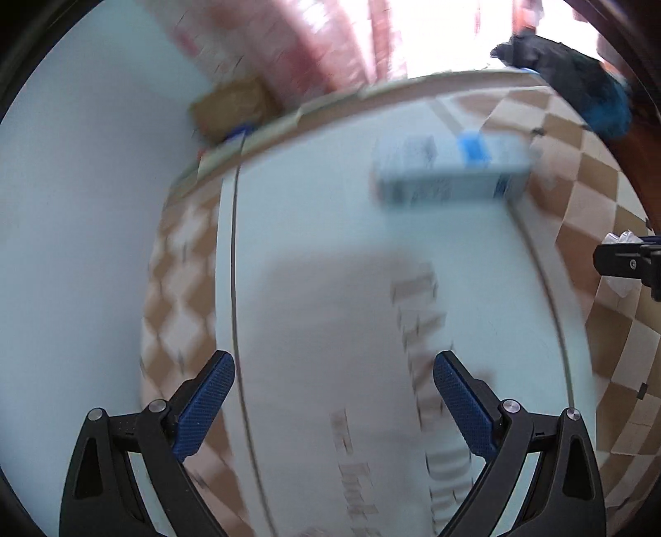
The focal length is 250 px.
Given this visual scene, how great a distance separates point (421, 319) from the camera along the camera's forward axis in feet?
0.46

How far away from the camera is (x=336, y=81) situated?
0.62 m

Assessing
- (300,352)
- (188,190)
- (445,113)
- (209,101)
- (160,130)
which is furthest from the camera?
(209,101)

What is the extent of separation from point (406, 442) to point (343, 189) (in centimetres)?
18.1

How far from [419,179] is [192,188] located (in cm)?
28.1

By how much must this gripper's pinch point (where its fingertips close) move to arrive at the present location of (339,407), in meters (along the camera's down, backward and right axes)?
(0.042, -0.009, 0.005)

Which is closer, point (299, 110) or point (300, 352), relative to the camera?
point (300, 352)

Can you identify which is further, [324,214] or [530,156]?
[324,214]

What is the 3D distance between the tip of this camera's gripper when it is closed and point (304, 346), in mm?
35

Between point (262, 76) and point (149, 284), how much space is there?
79.3cm

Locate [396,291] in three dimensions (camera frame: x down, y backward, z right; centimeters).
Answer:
(0.7, -15.1, 3.9)

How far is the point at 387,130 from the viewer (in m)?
0.20

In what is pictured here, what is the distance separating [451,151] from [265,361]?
18.4cm

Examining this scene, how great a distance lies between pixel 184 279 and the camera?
0.745 ft

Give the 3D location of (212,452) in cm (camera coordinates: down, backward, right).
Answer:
(14.3, -15.7, -9.9)

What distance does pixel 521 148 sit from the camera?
0.11 m

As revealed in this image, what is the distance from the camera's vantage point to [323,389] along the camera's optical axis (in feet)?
0.48

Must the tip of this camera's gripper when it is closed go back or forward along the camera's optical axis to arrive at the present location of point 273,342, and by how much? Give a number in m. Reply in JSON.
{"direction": "forward", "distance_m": 0.038}

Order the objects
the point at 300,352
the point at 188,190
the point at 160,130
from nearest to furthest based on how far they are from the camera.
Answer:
the point at 300,352
the point at 188,190
the point at 160,130

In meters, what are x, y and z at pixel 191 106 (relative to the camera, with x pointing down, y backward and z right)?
(-0.663, -0.691, -0.538)

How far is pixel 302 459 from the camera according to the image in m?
0.14

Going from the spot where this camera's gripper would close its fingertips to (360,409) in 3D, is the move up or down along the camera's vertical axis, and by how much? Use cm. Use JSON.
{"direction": "down", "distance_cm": 4.1}

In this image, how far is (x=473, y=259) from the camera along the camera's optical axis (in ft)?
0.46

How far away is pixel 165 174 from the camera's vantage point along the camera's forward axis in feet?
2.08

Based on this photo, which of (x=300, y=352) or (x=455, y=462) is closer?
(x=455, y=462)

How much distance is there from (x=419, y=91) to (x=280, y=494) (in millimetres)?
379

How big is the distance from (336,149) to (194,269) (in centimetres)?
17.7
